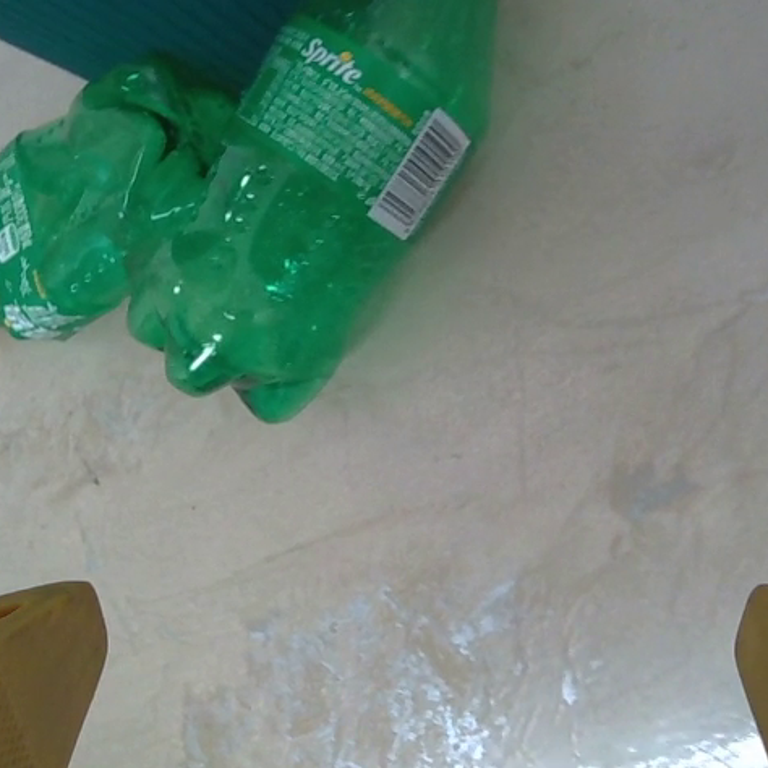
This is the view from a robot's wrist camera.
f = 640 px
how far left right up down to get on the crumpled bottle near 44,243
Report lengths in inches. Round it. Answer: Left by 5in, up by 1in.
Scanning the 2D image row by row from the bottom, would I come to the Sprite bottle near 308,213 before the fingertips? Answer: No.
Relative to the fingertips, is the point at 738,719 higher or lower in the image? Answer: Lower.
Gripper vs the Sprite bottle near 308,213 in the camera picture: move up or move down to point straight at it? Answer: Up.
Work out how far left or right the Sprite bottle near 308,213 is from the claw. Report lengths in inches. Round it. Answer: Left by 1in.
